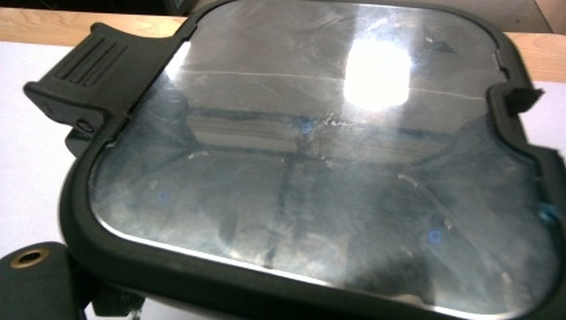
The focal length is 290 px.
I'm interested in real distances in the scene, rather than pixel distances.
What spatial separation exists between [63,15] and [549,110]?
424 mm

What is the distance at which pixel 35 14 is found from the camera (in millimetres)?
305

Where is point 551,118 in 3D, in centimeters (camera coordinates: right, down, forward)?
(15.0, -2.3, 16.1)

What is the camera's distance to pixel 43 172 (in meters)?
0.156

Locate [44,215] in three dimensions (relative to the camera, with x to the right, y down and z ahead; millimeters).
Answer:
(-116, 27, 140)

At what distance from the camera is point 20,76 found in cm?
20.8

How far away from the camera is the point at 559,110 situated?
0.164 meters

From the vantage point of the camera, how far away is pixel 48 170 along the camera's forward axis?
157 mm

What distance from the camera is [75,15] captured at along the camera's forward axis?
30.1 centimetres

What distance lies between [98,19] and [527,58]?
390 mm

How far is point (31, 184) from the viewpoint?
0.152 meters

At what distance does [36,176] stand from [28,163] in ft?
0.042

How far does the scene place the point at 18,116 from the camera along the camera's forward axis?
0.183 metres

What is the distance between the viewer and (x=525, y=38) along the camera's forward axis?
237mm

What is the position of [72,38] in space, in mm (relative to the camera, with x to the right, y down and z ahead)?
(-200, -116, 274)
